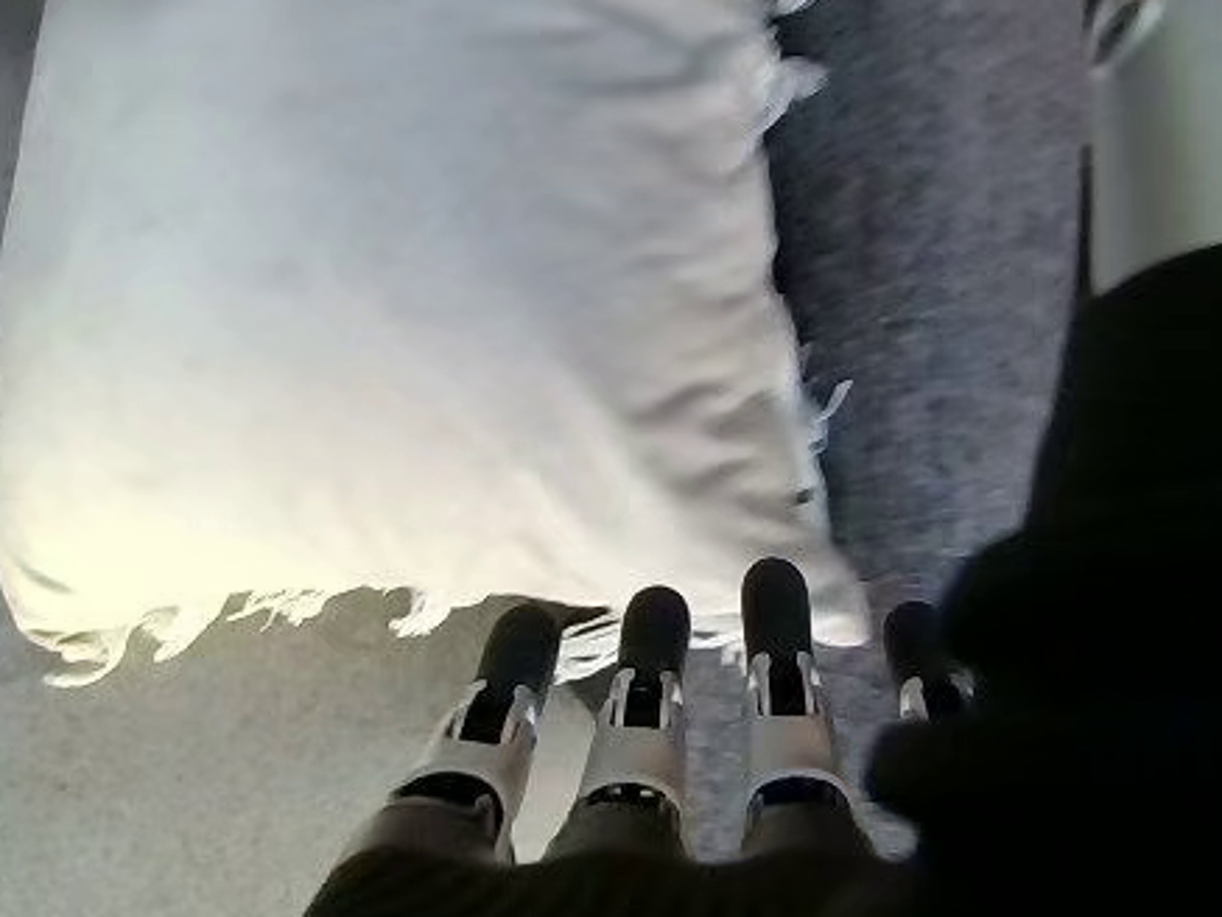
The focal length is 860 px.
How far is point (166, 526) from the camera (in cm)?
35.3
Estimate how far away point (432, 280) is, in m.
0.273
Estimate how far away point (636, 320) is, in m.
0.272
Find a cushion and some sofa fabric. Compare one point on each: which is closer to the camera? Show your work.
Cushion: at (381, 250), depth ≈ 27.9 cm
Sofa fabric: at (943, 222), depth ≈ 33.4 cm
Depths: 27.9 < 33.4
Closer to the camera: cushion
